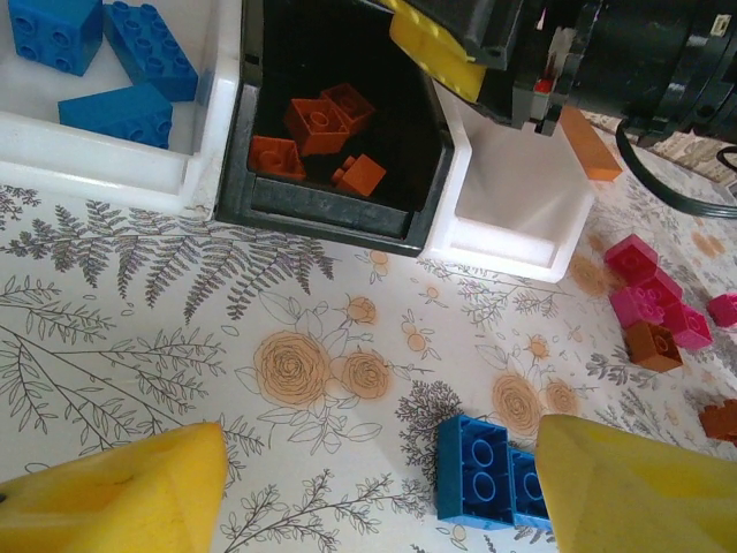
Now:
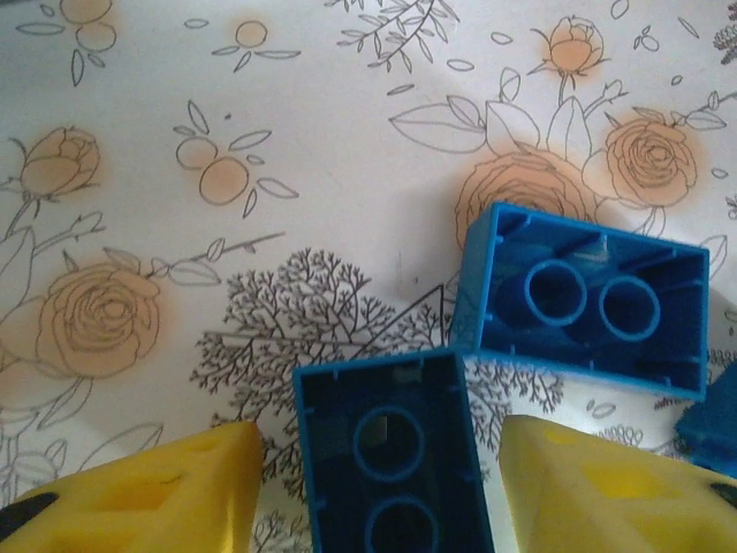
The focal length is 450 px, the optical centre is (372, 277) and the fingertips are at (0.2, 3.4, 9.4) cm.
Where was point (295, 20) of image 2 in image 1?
[447, 294]
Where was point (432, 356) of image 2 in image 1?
[498, 428]
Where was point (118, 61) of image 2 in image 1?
[386, 282]
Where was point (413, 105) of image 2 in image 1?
[483, 343]
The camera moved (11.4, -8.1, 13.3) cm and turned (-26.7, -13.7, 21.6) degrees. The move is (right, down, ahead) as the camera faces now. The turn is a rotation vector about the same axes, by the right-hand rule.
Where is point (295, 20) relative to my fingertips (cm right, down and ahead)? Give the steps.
In image 1: (447, 294)
Lens distortion: small
With the camera's turn undone = (447, 294) rotated by (26.7, 13.7, -21.6) degrees = (537, 8)
Disparity in x = 537 − 295 = 242 px
Pixels from centre = 537 − 372 = 165 px
Depth = (focal length × move right − pixels from centre × move ahead) ÷ disparity = (450 × 11.4 − 165 × 13.3) ÷ 242 = (5130 − 2194.5) ÷ 242 = 2935.5 ÷ 242 = 12.1 cm
Right of the camera = (x − centre x) × depth ÷ focal length = (295 − 372) × 12.1 ÷ 450 = -2.1 cm
Down from the camera = (y − centre y) × depth ÷ focal length = (20 − 277) × 12.1 ÷ 450 = -6.9 cm
From the fingertips = (right, down, depth) − fingertips = (-2.1, -6.9, 12.1) − (0.2, 3.4, 9.4) = (-2.3, -10.3, 2.7) cm
Would the fingertips close on that exact spot? no
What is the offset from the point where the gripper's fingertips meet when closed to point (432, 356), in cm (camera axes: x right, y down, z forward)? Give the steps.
In image 1: (498, 428)
Lens distortion: small
With the camera's turn undone = (498, 428) rotated by (26.7, 13.7, -21.6) degrees = (632, 137)
Disparity in y = 137 − 356 = -219 px
Pixels from centre = 137 − 277 = -140 px
Depth = (focal length × move down − pixels from centre × move ahead) ÷ disparity = (450 × (-8.1) − (-140) × 13.3) ÷ (-219) = (-3645 − (-1862)) ÷ (-219) = -1783 ÷ (-219) = 8.1 cm
Right of the camera = (x − centre x) × depth ÷ focal length = (432 − 372) × 8.1 ÷ 450 = 1.1 cm
Down from the camera = (y − centre y) × depth ÷ focal length = (356 − 277) × 8.1 ÷ 450 = 1.4 cm
From the fingertips = (right, down, depth) − fingertips = (1.1, 1.4, 8.1) − (0.2, 3.4, 9.4) = (0.9, -2.0, -1.3) cm
Would the fingertips close on that exact spot? no
